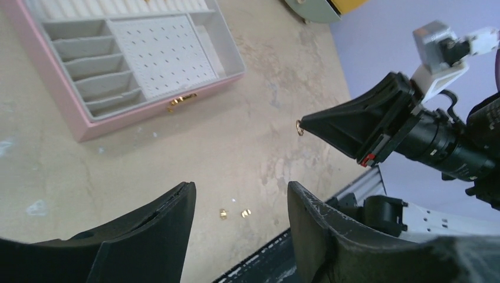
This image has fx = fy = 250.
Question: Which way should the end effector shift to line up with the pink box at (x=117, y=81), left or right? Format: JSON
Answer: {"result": "left"}

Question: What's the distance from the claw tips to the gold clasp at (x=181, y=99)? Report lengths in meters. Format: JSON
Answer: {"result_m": 0.197}

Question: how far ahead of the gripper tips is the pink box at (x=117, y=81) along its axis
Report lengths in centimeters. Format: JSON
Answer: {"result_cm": 14.7}

